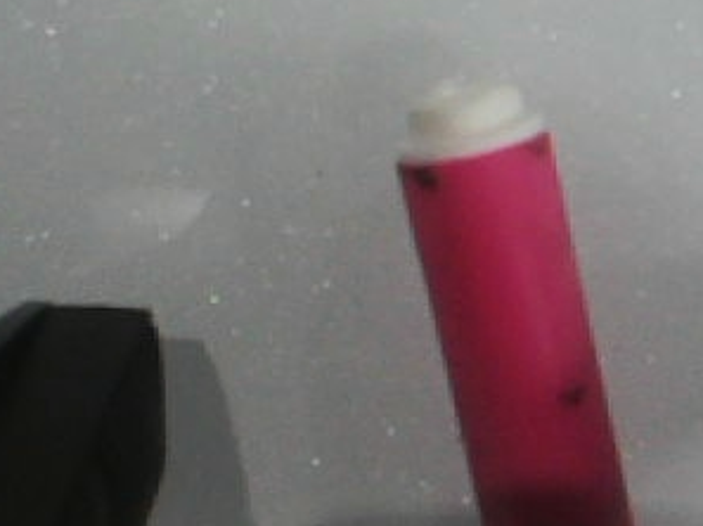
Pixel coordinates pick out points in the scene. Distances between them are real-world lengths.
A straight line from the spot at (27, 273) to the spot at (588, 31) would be 67 mm long.
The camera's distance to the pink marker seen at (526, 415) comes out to 117 mm.
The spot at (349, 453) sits 134 mm from the camera.
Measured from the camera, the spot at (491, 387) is 118 mm away.
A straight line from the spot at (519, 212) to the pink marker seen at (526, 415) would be 21 mm long.
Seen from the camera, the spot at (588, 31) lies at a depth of 122 mm.
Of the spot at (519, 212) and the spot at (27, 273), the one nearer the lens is the spot at (519, 212).
